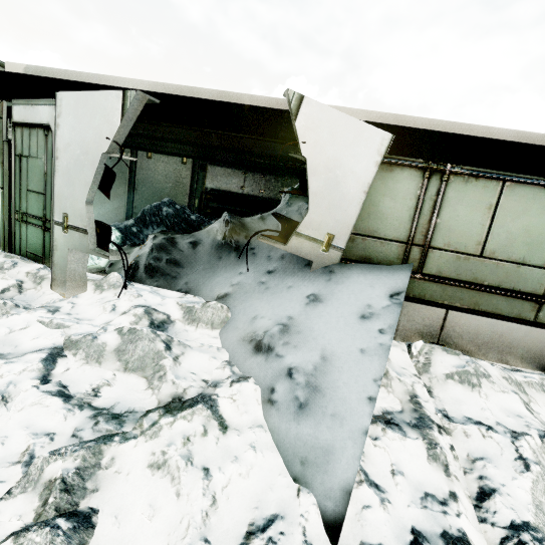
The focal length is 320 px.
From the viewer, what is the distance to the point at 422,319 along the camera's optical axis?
4.54m

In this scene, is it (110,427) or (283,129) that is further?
(283,129)

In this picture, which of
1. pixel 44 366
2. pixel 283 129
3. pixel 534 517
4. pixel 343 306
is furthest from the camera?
pixel 283 129

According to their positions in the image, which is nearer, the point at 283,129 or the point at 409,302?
the point at 409,302

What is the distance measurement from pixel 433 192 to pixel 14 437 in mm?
4979

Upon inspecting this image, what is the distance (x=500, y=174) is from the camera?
4.12m

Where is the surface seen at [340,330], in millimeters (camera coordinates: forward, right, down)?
(3523, 751, 647)

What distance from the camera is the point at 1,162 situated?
530cm

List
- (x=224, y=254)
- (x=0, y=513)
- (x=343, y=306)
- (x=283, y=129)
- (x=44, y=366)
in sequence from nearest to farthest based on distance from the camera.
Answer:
(x=0, y=513) < (x=44, y=366) < (x=343, y=306) < (x=283, y=129) < (x=224, y=254)

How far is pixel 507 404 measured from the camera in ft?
11.3

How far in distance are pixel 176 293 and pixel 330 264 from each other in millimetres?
2433

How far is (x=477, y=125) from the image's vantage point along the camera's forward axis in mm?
5239

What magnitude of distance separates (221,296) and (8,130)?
4368 mm

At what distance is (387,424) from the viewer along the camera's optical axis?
295 centimetres

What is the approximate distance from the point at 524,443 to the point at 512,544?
1.02 meters

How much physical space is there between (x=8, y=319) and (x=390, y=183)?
192 inches

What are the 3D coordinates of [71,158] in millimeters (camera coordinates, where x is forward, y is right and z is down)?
(4022, -2495, -1414)

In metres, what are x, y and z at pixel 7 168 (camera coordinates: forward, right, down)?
(5.34, -4.38, -1.72)

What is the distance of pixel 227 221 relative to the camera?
19.8 feet

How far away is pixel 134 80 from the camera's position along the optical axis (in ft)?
19.5

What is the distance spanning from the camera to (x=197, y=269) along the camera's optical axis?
5655mm

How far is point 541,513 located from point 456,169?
11.9ft
